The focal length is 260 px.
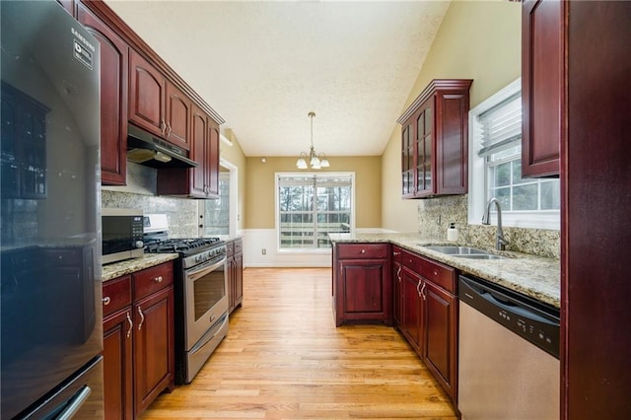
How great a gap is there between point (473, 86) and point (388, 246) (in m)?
1.66

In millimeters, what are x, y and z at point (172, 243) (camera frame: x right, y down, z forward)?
(-1200, 276, 2195)

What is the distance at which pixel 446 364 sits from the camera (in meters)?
1.58

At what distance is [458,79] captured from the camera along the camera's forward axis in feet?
8.12

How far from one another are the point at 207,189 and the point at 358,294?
1934 millimetres

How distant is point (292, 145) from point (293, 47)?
7.28 feet

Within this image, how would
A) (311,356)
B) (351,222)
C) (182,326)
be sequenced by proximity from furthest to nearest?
(351,222) > (311,356) > (182,326)

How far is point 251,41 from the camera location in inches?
118

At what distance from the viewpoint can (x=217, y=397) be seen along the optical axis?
5.54ft

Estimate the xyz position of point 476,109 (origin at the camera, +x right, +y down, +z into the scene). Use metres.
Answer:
(1.40, -0.87, 2.28)

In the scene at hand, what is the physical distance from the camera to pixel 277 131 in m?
4.74

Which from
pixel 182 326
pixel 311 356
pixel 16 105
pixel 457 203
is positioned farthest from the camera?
pixel 457 203

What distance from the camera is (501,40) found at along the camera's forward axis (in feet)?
6.49

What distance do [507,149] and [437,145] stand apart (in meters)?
0.53

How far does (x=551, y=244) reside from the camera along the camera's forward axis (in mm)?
1519

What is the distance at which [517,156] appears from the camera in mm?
1972

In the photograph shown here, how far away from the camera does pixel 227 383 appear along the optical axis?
6.01 feet

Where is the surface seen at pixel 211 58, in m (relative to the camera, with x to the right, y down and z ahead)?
(-1.25, -1.81, 3.14)

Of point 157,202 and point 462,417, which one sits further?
point 157,202

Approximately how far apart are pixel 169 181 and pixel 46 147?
1992 millimetres

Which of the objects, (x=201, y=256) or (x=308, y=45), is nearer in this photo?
(x=201, y=256)

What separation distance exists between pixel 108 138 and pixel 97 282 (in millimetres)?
1025
